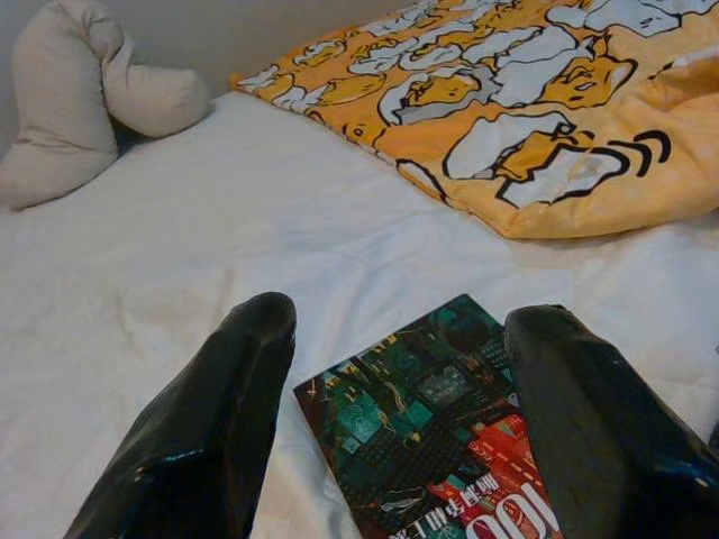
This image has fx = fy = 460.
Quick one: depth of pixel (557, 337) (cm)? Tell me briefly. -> Pixel (557, 337) is at a depth of 8.2 cm.
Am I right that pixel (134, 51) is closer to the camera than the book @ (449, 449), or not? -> No.
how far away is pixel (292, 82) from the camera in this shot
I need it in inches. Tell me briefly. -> Pixel (292, 82) has a depth from the camera of 37.6 in.
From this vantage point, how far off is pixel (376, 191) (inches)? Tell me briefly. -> The estimated depth of pixel (376, 191) from the camera is 20.2 in.
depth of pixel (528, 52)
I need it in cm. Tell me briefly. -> Relative to the camera, pixel (528, 52) sits at a depth of 66.5 cm.
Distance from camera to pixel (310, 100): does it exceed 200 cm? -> No.
